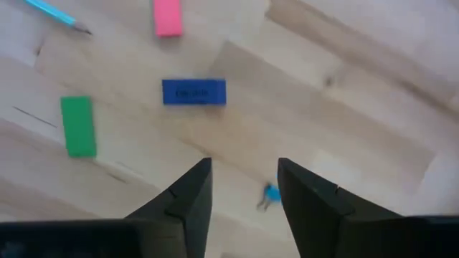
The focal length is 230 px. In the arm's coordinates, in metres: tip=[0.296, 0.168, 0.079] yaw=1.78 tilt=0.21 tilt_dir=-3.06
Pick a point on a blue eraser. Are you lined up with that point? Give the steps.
Blue eraser: pixel (193, 92)
Going straight down, the gripper lands at: (239, 133)
Offset right in the image ≈ -0.037 m
Offset up in the image ≈ 0.034 m
Image right, in the arm's axes = (cos(yaw), sin(yaw)) = (cos(1.78), sin(1.78)) = (-0.208, 0.978)
Image up, in the arm's axes = (-sin(yaw), cos(yaw)) = (-0.978, -0.208)
Move = offset right · image right + offset up · image up = -0.037 · (-0.208, 0.978) + 0.034 · (-0.978, -0.208) = (-0.026, -0.043) m
Target = tip + move = (0.296, 0.168) + (-0.026, -0.043) = (0.270, 0.125) m
Length of the move = √((-0.026)² + (-0.043)²) = 0.050 m
Lined up (within 0.02 m)? 0.050 ≥ 0.02, so no
